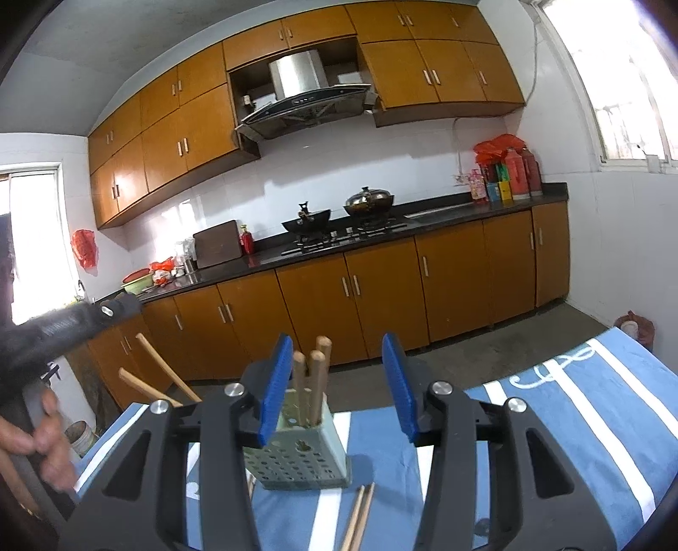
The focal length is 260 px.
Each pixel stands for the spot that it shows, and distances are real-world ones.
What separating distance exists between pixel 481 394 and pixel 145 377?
76.38 inches

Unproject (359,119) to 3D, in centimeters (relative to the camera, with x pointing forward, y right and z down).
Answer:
(164.4, 15.7, -114.2)

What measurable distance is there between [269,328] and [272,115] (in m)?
1.253

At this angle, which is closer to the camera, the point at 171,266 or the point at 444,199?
the point at 444,199

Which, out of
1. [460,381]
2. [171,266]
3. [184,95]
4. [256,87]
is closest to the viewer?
[460,381]

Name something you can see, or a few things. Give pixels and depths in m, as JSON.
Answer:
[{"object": "grey-green perforated utensil holder", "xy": [303, 456], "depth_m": 0.238}]

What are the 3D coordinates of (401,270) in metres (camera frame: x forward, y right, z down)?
(1.345, 0.337, -0.032)

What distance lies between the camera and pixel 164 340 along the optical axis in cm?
153.4

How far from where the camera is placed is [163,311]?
146.8 cm

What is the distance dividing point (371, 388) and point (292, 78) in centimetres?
193.3

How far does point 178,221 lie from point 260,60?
4.735 ft

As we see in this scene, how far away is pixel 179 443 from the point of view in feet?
0.211

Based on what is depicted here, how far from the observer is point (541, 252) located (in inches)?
49.78

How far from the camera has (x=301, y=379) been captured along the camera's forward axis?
0.168 m

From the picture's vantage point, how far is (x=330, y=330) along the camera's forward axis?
4.769 feet

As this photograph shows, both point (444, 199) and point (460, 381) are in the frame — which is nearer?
point (460, 381)

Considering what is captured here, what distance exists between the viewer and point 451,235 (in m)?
1.284

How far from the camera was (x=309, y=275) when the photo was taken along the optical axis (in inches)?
53.85
